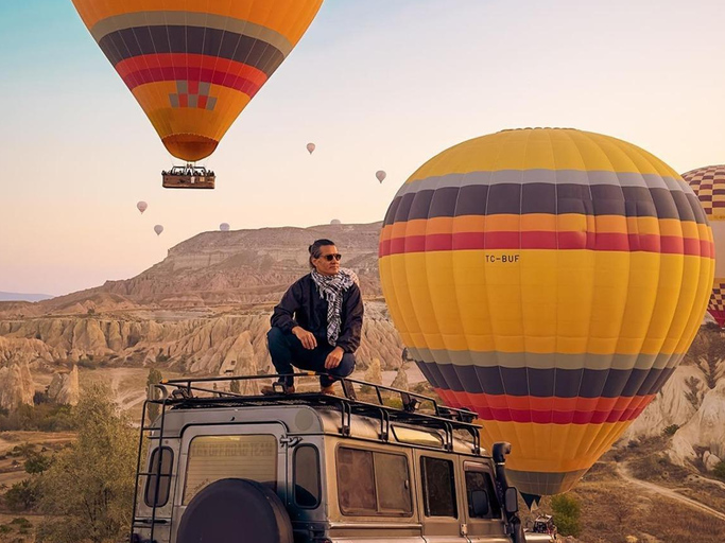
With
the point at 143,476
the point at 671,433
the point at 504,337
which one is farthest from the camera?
the point at 671,433

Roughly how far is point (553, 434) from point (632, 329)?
11.2ft

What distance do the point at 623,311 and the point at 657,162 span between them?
4764mm

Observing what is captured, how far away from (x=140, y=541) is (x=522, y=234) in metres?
17.9

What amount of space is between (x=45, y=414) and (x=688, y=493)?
148 feet

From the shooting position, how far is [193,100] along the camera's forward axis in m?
35.4

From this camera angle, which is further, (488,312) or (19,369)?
(19,369)

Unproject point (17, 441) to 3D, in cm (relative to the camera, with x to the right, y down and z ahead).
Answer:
(-2044, 1009, 5831)

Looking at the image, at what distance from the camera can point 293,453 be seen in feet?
25.7

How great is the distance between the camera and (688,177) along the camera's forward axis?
56.9 metres

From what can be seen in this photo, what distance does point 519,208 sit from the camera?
2524 cm

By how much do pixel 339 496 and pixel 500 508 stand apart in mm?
2959

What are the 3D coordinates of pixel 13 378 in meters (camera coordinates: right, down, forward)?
(-27.36, 8.36, 77.09)

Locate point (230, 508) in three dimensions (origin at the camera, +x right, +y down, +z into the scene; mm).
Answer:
(-1009, 1819, 7558)

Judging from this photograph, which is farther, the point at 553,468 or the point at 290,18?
the point at 290,18

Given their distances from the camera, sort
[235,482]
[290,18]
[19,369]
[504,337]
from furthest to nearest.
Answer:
[19,369] > [290,18] > [504,337] > [235,482]

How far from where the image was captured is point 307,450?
7.80 metres

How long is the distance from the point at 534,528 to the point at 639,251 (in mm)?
14847

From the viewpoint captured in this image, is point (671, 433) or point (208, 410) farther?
point (671, 433)

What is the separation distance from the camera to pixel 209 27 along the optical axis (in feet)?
111

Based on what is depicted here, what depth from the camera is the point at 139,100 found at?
3628 centimetres

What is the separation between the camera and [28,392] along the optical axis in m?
77.0

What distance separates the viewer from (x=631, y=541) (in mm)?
37145
